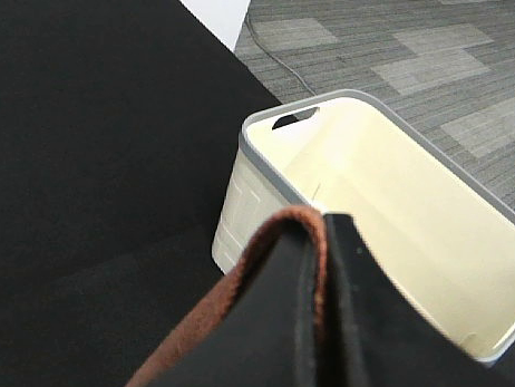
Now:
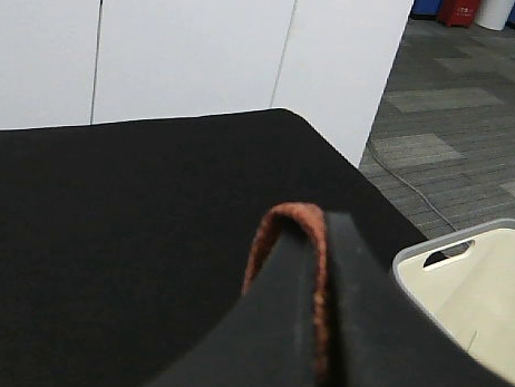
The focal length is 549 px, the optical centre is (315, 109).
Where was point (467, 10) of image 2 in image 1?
out of view
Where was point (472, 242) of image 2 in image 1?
[317, 109]
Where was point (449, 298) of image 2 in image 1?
[296, 156]
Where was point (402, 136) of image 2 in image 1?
[283, 20]
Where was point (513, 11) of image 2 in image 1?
out of view
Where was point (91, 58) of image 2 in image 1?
out of view
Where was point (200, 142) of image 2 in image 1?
[62, 16]
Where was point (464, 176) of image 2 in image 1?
[339, 59]
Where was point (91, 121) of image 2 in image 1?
out of view
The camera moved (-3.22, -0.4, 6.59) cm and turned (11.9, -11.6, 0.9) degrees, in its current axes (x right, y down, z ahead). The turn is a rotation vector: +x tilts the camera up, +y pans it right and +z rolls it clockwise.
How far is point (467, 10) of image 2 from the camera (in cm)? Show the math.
Same point in image 1: out of view, so can't triangulate
Estimated depth ≈ 525.5 cm
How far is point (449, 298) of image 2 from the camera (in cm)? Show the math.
Same point in image 1: (296, 156)
Lens distortion: small
With the camera's turn undone = (296, 156) rotated by (-11.9, 11.6, -0.9) degrees = (412, 276)
Parallax in x = 412 − 449 = -37 px
Pixels from centre = 412 − 315 = 97 px
Depth = (focal length × move right − pixels from centre × move ahead) ÷ parallax = (549 × (-3.22) − 97 × 6.59) ÷ (-37) = (-1767.78 − 639.23) ÷ (-37) = -2407.01 ÷ (-37) = 65.1 cm
